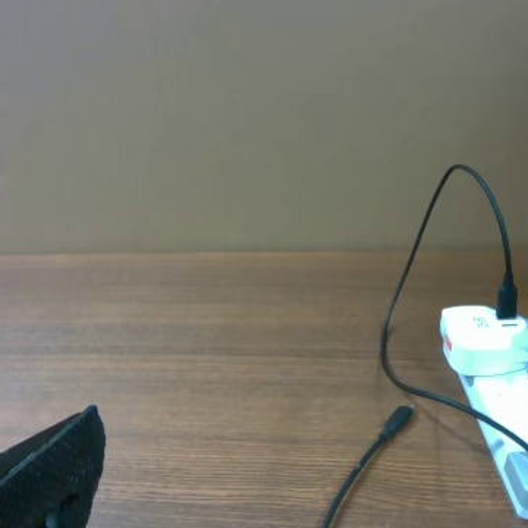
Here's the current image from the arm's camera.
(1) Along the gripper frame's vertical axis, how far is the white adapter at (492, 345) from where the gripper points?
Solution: Down by 12.4 centimeters.
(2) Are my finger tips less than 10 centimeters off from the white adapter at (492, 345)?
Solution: No.
